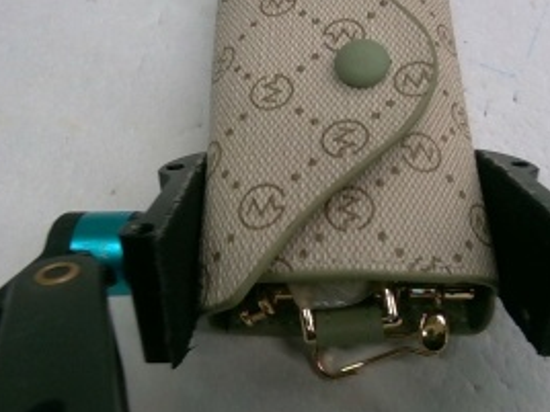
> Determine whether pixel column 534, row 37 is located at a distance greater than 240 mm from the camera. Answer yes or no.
No.
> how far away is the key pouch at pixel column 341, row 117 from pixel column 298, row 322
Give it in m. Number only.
0.039
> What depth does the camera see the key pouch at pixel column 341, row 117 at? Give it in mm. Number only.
80
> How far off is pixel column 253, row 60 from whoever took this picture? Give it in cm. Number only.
9.0
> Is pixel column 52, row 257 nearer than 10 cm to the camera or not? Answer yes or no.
Yes.
